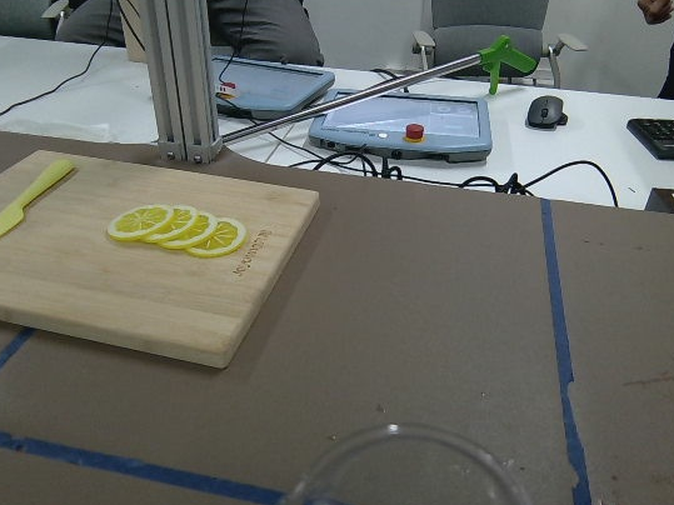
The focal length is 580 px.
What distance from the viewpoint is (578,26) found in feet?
7.414

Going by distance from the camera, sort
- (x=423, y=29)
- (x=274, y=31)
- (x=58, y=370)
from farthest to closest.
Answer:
(x=423, y=29)
(x=274, y=31)
(x=58, y=370)

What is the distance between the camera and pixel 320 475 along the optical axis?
1.134 ft

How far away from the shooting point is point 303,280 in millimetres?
501

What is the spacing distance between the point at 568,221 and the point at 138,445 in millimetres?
450

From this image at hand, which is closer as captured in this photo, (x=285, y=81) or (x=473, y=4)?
(x=285, y=81)

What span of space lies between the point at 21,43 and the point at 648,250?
1.452m

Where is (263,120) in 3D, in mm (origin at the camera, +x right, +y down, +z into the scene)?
(-133, -238, 1039)

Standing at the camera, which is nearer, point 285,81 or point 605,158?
point 605,158

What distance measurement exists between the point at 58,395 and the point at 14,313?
8.9 cm

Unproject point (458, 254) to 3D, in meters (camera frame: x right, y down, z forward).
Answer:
(0.113, 0.002, 0.537)

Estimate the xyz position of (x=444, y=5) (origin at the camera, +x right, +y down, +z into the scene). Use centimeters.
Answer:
(39.3, -90.4, 208.9)

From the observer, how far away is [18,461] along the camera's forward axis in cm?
35.3

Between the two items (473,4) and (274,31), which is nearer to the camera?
(274,31)

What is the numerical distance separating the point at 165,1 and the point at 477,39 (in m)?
1.761

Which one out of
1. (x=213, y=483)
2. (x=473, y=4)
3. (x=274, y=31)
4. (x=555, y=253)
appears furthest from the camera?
(x=473, y=4)

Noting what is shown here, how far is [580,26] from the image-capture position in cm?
225.8

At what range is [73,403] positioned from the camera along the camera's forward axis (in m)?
0.389

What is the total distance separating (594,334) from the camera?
1.481 ft

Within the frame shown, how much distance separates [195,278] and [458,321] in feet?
0.703

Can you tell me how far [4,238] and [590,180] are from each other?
0.780 meters

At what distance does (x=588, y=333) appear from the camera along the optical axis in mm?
453

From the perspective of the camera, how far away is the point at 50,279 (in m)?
0.468
